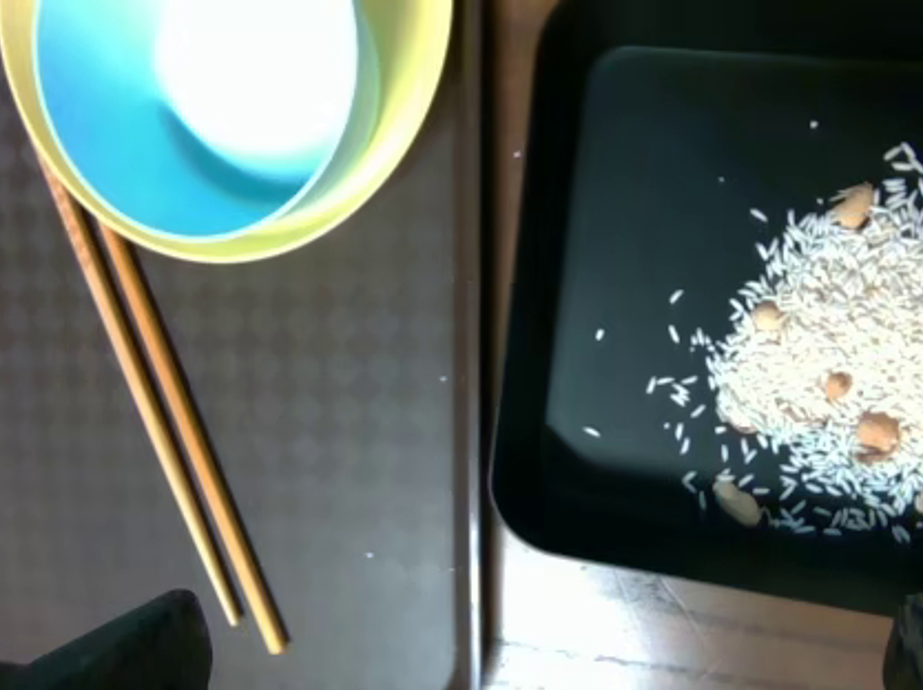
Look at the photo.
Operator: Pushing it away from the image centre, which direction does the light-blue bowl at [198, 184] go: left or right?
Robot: left
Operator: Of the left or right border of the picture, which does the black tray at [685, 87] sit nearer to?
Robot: right
